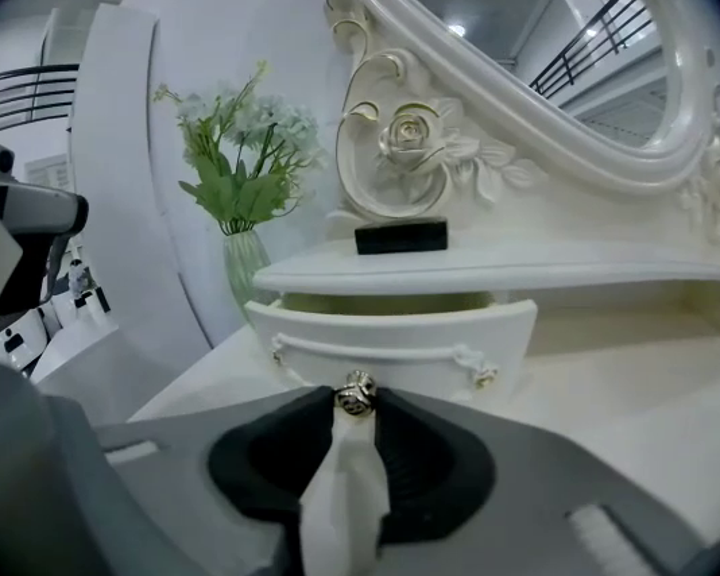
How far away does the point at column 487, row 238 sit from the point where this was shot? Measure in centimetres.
14.6 cm
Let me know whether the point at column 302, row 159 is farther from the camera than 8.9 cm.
yes
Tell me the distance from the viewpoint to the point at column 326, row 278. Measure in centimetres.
11.8 cm
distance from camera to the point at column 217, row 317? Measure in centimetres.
56.5 cm
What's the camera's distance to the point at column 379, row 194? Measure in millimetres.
216 mm
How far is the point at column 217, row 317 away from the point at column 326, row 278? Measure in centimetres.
63.0 cm
